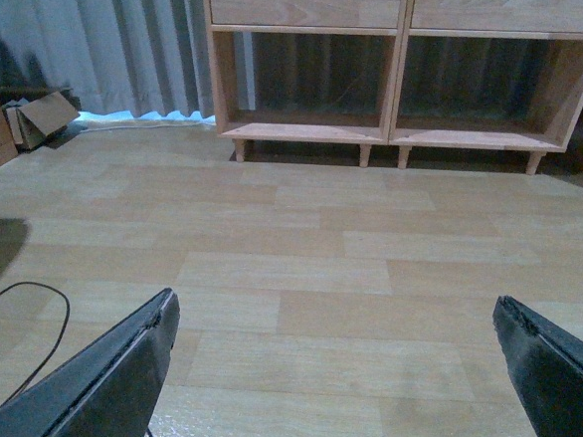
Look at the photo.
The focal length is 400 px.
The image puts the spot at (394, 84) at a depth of 1.29 m.
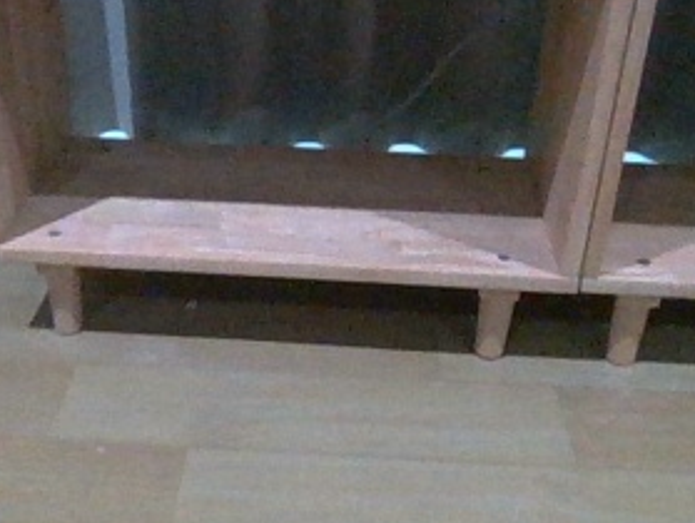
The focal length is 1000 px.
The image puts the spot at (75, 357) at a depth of 1.00 m.
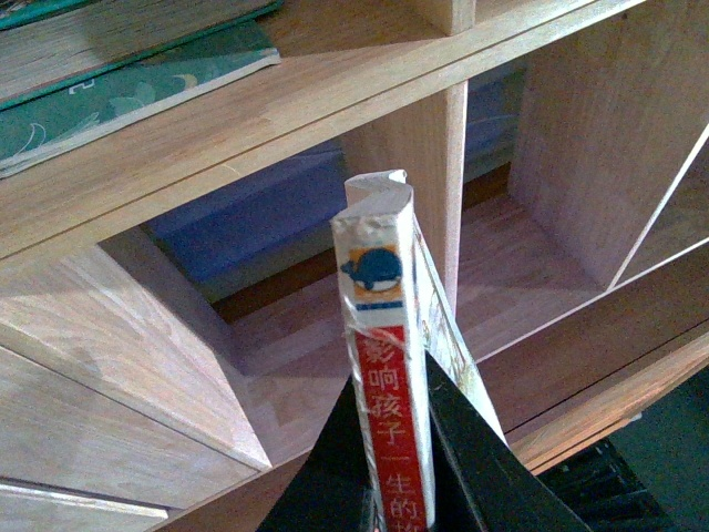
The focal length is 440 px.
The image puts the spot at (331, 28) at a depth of 0.29 m.
